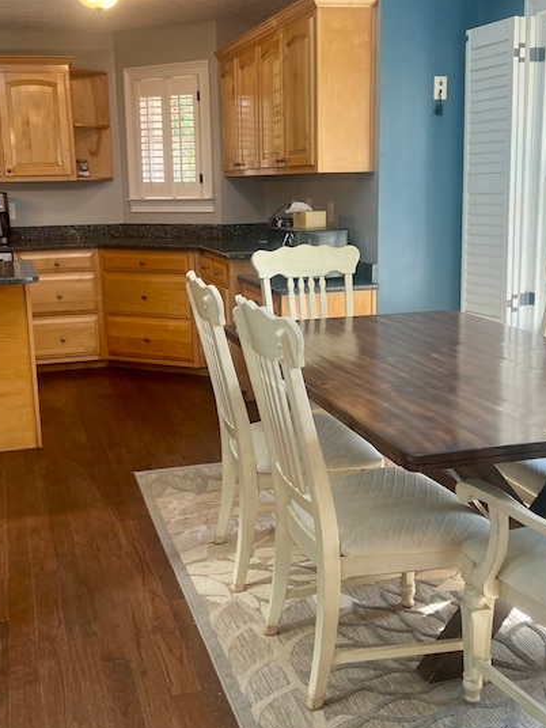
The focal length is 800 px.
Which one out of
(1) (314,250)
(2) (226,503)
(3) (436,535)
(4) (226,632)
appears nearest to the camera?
(3) (436,535)

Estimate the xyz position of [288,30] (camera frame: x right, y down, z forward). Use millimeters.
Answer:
(81, -1753, 4137)

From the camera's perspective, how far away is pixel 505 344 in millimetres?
2660

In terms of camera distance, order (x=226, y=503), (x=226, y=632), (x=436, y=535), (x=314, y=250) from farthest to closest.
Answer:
(x=314, y=250) → (x=226, y=503) → (x=226, y=632) → (x=436, y=535)

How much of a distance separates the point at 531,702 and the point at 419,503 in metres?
0.52

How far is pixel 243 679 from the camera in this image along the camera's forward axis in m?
2.15

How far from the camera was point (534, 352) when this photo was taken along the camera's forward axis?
252 centimetres

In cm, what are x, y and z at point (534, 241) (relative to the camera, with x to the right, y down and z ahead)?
(125, -59, 382)

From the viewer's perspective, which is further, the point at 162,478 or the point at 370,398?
the point at 162,478

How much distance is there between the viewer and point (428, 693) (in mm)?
2099

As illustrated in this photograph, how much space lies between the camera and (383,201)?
4062 mm

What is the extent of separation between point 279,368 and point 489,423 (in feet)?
1.64

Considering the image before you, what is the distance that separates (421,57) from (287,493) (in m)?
2.71

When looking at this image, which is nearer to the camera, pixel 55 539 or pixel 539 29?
pixel 55 539

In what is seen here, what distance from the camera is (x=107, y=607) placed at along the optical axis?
2555 mm

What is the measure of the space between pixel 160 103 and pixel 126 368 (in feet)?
6.59

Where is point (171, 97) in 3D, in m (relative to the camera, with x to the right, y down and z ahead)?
(-0.76, -1.99, 5.87)

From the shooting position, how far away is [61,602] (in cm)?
260

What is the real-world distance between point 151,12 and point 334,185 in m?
1.89

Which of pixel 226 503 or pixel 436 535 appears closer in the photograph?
pixel 436 535

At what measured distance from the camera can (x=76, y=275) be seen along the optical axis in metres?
5.73

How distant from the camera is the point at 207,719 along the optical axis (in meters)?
2.01

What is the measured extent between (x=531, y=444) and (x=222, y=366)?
1.10 metres
